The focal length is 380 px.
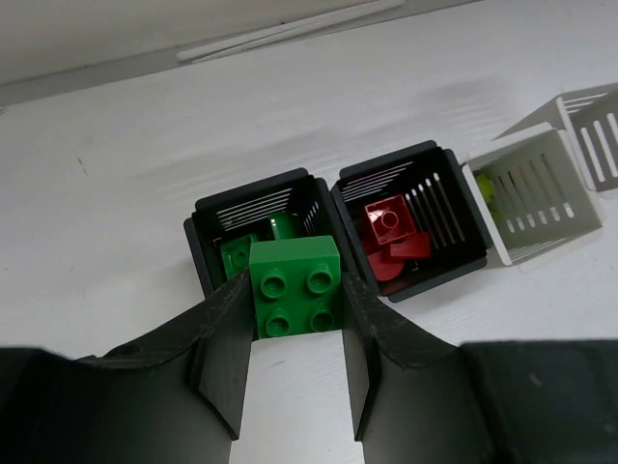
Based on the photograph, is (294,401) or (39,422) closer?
(39,422)

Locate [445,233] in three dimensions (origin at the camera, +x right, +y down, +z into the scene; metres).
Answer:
(0.097, -0.003, 0.272)

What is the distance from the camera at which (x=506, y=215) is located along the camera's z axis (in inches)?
13.09

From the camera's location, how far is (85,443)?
0.04 metres

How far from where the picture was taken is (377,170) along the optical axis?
242mm

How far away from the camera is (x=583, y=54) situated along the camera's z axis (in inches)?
15.78

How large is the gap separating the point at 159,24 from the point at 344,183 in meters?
0.24

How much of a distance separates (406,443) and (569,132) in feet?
0.90

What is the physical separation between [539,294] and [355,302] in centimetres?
31.5

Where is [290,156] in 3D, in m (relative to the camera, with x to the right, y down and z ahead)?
(-0.019, -0.073, 0.338)

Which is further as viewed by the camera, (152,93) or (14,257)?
(152,93)

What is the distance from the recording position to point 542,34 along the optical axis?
1.306 feet

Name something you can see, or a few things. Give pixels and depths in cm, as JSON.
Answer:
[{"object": "green lego", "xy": [294, 286], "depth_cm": 13.7}]

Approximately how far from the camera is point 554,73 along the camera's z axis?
1.284 feet

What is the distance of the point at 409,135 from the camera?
1.171 feet

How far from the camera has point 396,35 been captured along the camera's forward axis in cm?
37.4

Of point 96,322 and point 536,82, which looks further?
point 536,82

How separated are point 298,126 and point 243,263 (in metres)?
0.14
